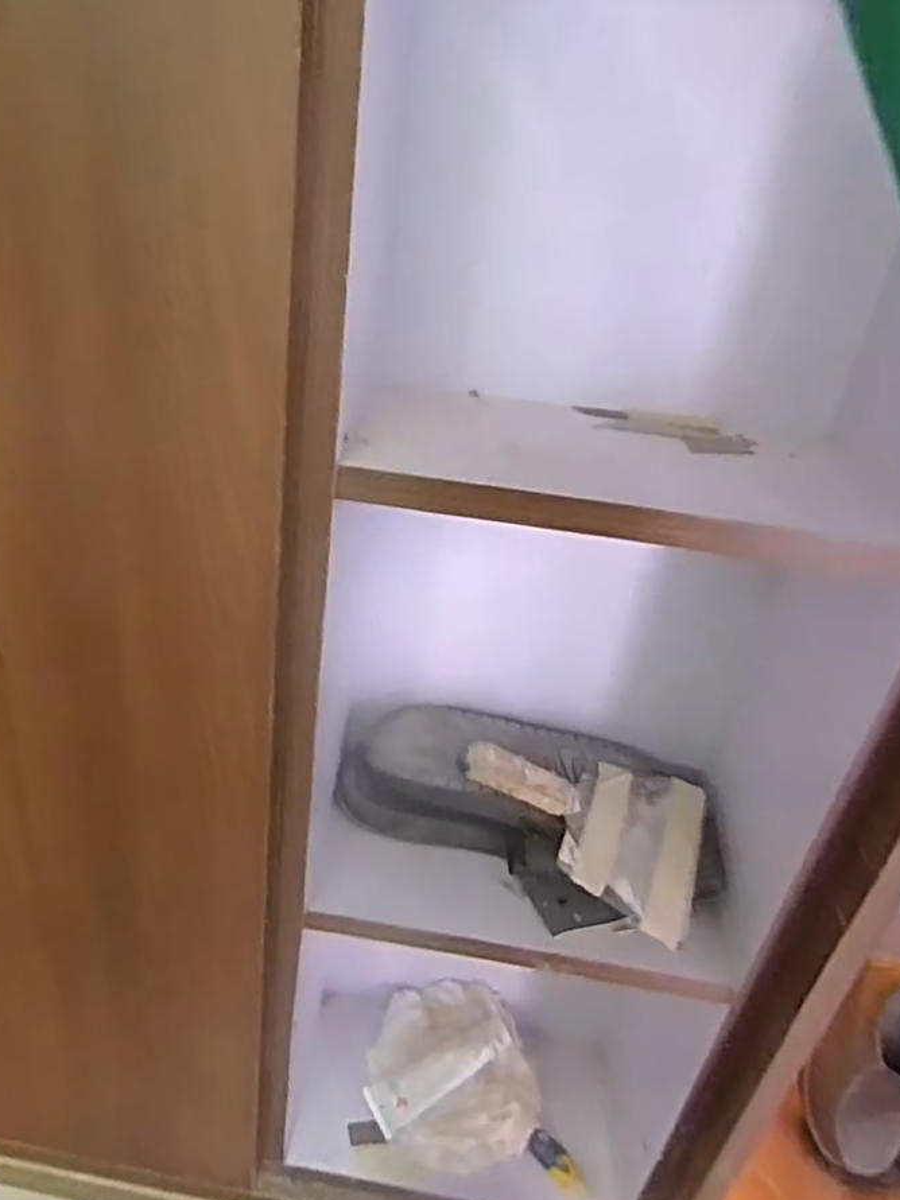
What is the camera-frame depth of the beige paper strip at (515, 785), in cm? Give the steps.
Opposite edges: (465, 755), (581, 807)
Actual size parallel to the image plane ≈ 10.0 cm
Apparent size = √((581 − 465)² + (807 − 755)²) = 127 px
Focal length ≈ 810 px
Depth = focal length × actual size ÷ apparent size = 810 × 10.0 ÷ 127 = 63.8 cm
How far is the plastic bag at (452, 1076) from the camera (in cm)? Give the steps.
Opposite edges: (452, 979), (452, 1174)
Actual size parallel to the image plane ≈ 20.9 cm
Apparent size = 1174 − 979 = 195 px
Depth = focal length × actual size ÷ apparent size = 810 × 20.9 ÷ 195 = 86.8 cm
